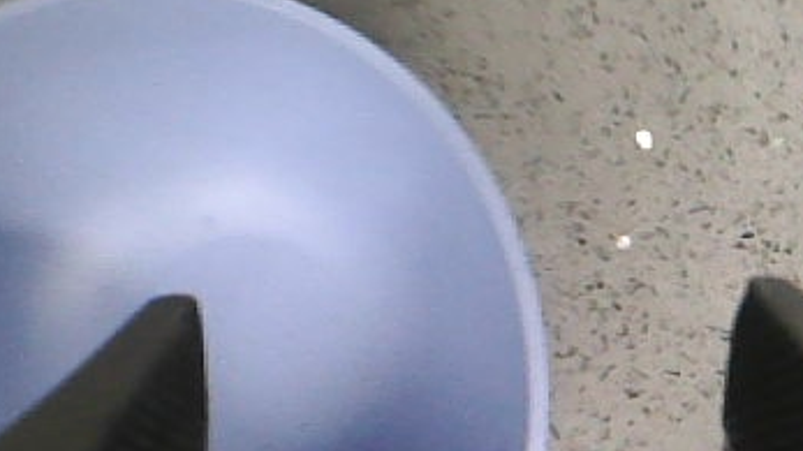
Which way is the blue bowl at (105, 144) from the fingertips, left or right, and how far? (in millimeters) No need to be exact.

83 mm left

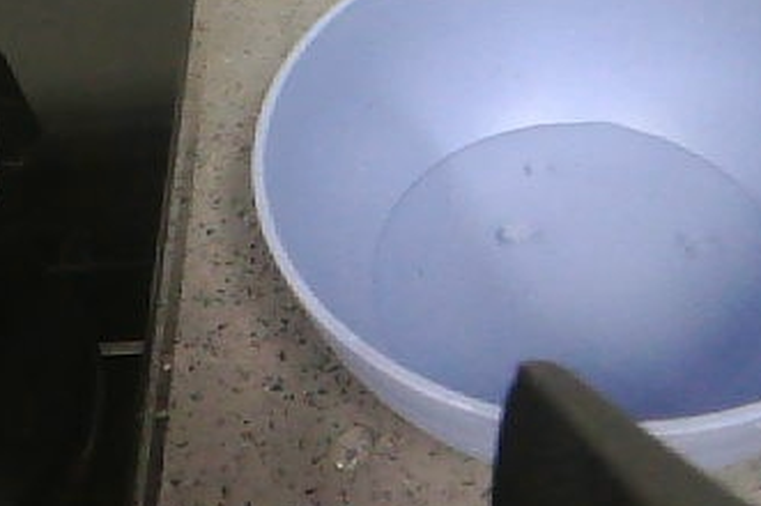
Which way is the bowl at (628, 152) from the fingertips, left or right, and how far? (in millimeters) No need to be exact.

123 mm right

